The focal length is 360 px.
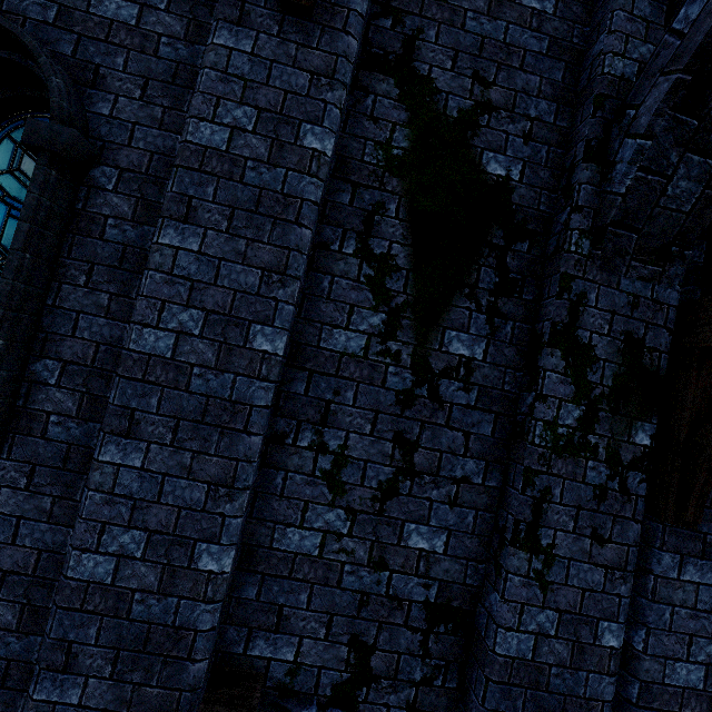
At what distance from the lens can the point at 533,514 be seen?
2.56m

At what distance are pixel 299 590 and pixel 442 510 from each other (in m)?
1.23

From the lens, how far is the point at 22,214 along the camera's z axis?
7.73 feet

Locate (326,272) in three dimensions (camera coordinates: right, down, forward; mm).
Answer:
(-232, -662, 2807)

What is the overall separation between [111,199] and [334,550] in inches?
123

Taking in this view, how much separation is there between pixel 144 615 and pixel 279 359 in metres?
1.85

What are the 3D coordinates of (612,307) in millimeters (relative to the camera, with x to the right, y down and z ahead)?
(1947, -367, 2703)

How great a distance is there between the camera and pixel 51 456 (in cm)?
255

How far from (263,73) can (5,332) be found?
2493 millimetres

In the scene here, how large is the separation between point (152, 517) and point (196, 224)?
198 cm

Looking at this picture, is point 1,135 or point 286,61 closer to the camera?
point 286,61

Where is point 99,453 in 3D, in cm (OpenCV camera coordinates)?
(-167, 63, 232)

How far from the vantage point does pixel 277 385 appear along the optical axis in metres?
2.65

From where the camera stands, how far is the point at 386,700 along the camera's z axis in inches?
106

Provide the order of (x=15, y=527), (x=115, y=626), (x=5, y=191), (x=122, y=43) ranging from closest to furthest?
(x=115, y=626), (x=15, y=527), (x=122, y=43), (x=5, y=191)

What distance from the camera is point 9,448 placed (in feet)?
8.30

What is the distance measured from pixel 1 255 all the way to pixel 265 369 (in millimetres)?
2613

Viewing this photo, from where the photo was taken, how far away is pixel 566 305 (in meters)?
2.67

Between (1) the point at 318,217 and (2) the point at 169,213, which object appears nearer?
(2) the point at 169,213

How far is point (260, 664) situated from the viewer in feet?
8.58

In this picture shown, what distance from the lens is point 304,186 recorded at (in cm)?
253

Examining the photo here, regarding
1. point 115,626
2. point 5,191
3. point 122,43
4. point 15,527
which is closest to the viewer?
point 115,626
